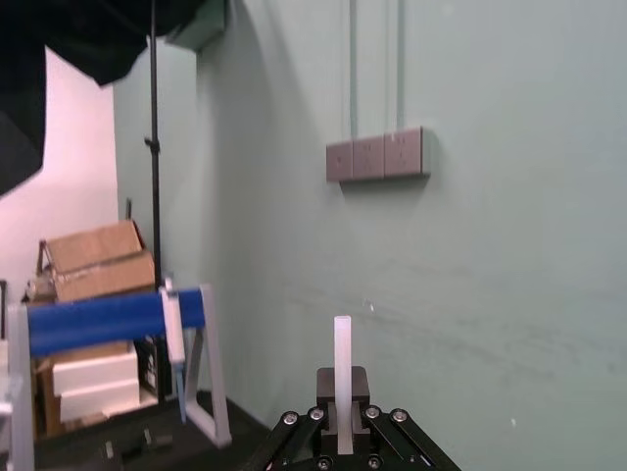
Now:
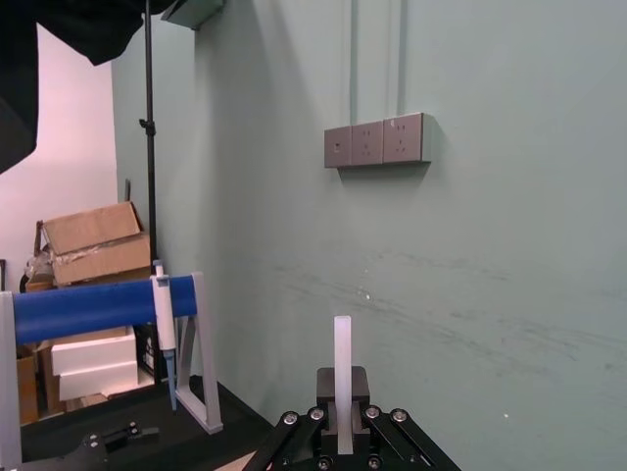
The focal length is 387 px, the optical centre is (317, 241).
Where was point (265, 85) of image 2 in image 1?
[266, 104]
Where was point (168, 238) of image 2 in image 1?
[170, 256]
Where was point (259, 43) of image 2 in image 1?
[260, 64]
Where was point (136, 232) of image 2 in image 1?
[138, 249]
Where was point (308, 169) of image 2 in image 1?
[310, 184]
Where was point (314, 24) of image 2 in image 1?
[314, 45]
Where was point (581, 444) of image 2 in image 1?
[588, 447]
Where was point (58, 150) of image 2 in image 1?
[60, 171]
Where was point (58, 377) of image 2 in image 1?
[59, 397]
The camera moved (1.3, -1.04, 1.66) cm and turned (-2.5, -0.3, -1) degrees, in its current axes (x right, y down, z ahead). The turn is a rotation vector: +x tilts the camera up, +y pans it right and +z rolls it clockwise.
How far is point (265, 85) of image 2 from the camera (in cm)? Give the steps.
In image 1: (266, 104)
Lens distortion: small
Corrected for the turn = (266, 104) rotated by (2.5, 0.3, 1) degrees = (270, 84)
Shift in x = 270 - 265 = 5 px, too small to triangulate
Depth ≈ 110.0 cm
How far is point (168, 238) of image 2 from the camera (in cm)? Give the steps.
In image 1: (170, 256)
Lens distortion: small
Corrected for the turn = (170, 256) rotated by (2.5, 0.3, 1) degrees = (172, 237)
Shift in x = 172 - 168 = 4 px, too small to triangulate
Depth ≈ 177.6 cm
